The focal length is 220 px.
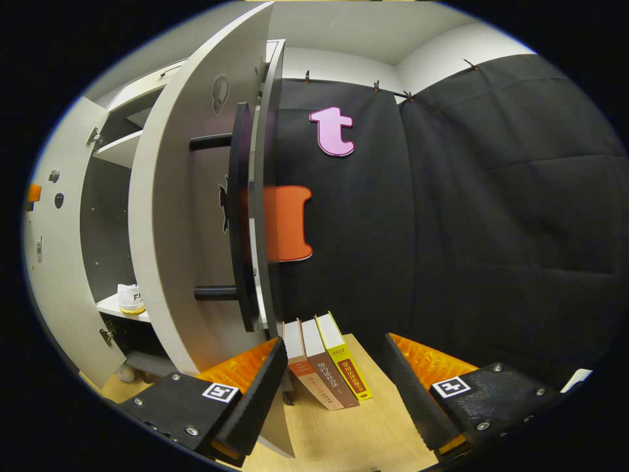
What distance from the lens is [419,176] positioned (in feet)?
3.198

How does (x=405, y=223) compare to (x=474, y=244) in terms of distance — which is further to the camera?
(x=405, y=223)

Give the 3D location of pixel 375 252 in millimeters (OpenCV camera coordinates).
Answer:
(274, 85, 909)

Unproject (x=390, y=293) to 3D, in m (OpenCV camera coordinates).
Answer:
(0.358, 0.310, 0.917)

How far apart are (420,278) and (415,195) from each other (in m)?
0.495

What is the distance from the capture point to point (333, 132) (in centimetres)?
89.9

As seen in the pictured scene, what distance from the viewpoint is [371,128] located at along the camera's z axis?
97.2cm

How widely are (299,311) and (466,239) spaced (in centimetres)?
82.1

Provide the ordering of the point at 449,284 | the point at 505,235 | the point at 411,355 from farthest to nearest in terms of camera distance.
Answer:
the point at 449,284, the point at 505,235, the point at 411,355

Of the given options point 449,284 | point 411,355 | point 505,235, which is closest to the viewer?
point 411,355

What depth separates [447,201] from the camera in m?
0.837

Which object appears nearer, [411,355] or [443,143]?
[411,355]

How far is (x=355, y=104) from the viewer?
984 mm

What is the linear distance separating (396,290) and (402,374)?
0.923 meters

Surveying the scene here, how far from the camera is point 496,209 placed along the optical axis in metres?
0.606

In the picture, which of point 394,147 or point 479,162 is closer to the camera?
point 479,162

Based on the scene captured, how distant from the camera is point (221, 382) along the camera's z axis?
7.7 centimetres

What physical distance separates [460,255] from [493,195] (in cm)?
34.0

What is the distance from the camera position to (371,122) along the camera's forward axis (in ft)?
3.219

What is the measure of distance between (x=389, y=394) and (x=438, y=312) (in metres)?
0.606

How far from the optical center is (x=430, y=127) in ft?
2.991

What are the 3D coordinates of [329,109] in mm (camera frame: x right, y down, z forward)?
(65, -756, 911)

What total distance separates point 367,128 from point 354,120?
8.7 centimetres
